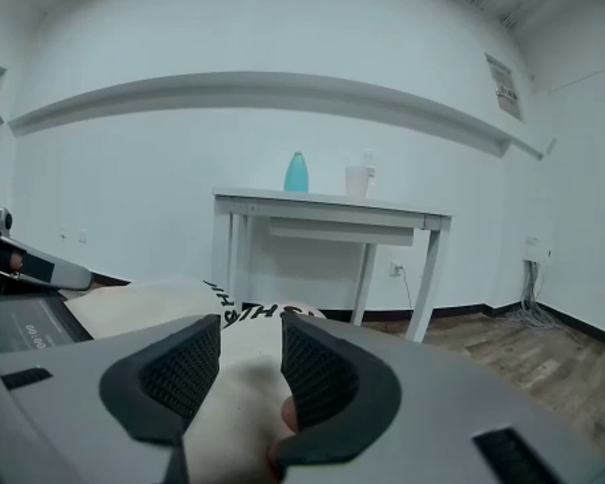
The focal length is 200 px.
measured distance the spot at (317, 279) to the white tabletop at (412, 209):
749 millimetres
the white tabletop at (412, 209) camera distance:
613 millimetres
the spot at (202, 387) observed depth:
89 millimetres
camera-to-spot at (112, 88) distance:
725 millimetres
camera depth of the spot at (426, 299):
698 millimetres
